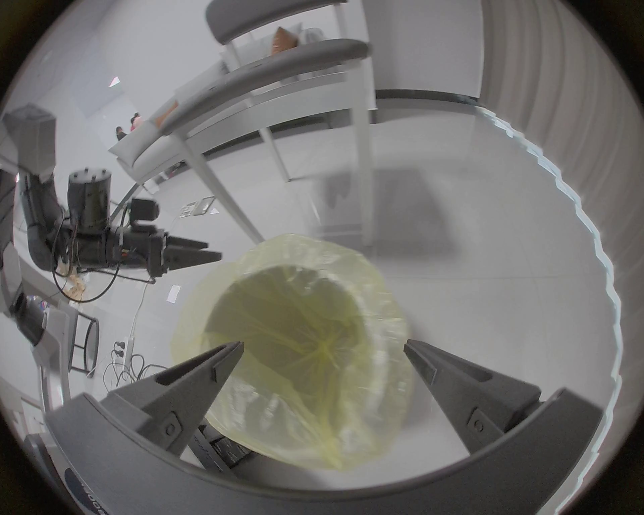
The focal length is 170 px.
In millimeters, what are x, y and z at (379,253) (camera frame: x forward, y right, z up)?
(466, 161, 12)

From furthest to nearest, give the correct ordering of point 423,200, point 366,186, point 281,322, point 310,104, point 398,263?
point 423,200 > point 398,263 > point 366,186 > point 281,322 > point 310,104

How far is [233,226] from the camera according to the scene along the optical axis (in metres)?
0.675

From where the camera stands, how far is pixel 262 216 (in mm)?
661

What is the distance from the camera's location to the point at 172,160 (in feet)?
3.933

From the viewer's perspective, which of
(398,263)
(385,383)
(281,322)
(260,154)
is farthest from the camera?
(260,154)

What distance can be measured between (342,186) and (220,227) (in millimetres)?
549

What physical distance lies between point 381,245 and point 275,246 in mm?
338

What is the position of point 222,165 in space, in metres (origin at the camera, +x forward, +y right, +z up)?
(1.100, -0.741, 0.689)

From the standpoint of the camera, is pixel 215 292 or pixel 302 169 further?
pixel 302 169

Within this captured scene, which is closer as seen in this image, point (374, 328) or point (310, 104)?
point (374, 328)

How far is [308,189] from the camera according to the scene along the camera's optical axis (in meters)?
0.679

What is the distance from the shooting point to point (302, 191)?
684mm

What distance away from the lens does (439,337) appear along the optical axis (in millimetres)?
323

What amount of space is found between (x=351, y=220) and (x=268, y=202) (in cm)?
37.2

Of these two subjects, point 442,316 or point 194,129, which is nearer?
point 194,129

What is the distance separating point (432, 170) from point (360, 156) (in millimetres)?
545

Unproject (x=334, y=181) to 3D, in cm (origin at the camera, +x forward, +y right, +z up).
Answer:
(67.1, 5.2, 31.0)

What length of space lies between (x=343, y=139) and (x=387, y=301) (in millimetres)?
988

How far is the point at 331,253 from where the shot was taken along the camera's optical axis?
211 mm

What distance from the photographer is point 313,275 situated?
0.206 meters

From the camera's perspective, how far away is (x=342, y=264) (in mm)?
200

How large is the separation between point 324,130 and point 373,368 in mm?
1253
